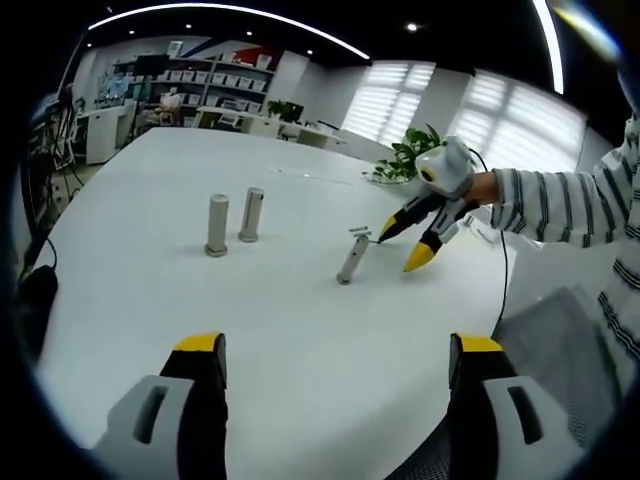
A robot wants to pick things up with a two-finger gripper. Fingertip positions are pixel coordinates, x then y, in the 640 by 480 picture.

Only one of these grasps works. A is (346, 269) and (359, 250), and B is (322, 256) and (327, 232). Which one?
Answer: A

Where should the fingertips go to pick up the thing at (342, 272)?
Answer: [[338, 254], [368, 263]]

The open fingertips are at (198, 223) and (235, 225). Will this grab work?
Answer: Yes

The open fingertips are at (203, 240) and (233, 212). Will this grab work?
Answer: Yes

